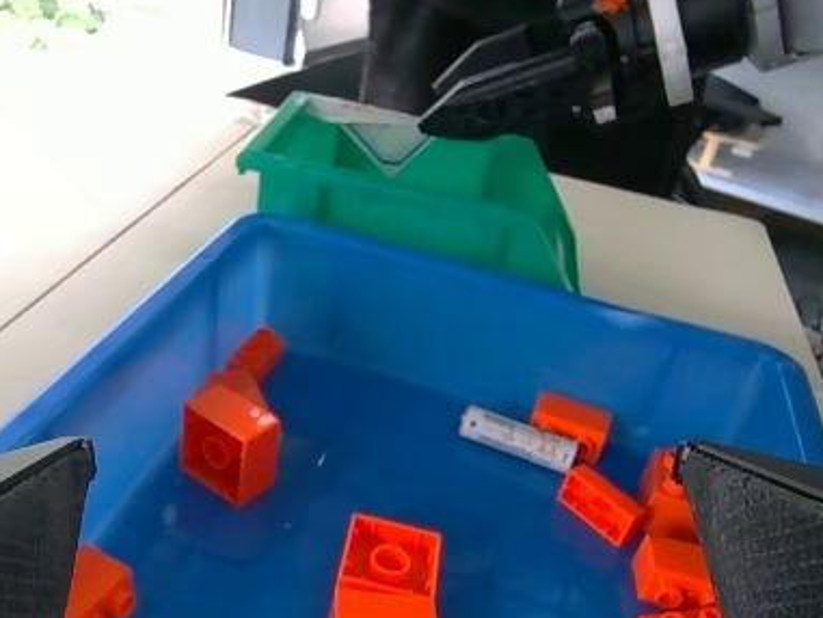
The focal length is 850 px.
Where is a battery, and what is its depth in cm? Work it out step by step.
Location: (517, 439)
Endpoints: (462, 419), (576, 460)
Span in the image = sqrt((576 - 462)^2 + (460 - 419)^2) = 121 px
True span: about 4.6 cm
Depth = focal length * true span / span in the image = 850 * 4.6 / 121 = 32.3 cm
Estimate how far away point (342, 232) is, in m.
0.36
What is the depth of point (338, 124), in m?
0.46
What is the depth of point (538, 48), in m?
0.39
